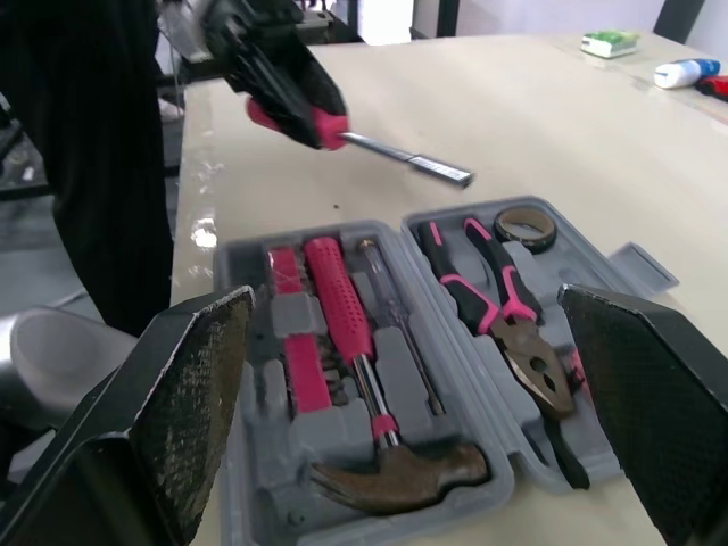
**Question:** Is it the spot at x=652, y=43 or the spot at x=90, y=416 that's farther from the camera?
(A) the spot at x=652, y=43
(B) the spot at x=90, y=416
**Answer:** A

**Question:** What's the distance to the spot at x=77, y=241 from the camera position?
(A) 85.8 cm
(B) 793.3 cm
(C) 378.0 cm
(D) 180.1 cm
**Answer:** A

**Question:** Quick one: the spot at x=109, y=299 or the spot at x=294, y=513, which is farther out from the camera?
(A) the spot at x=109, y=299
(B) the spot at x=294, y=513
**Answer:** A

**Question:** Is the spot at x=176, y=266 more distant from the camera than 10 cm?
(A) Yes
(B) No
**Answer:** A

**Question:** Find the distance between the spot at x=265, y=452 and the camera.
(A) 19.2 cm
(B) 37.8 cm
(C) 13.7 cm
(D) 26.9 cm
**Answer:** A

